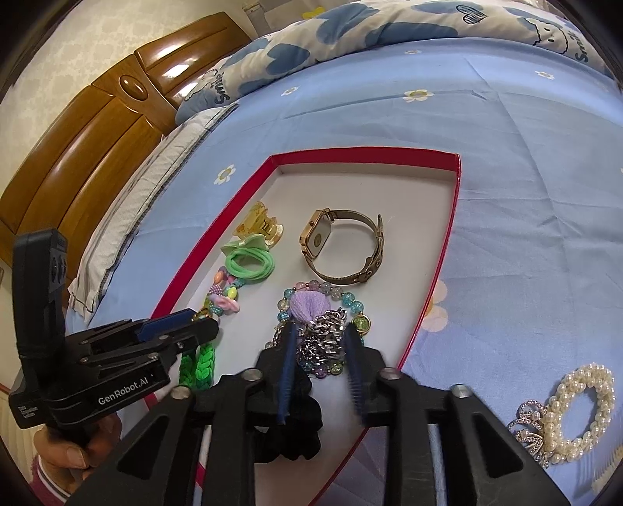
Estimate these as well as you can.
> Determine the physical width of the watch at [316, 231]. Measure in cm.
Side to side, the width of the watch at [316, 231] is about 5.8 cm.
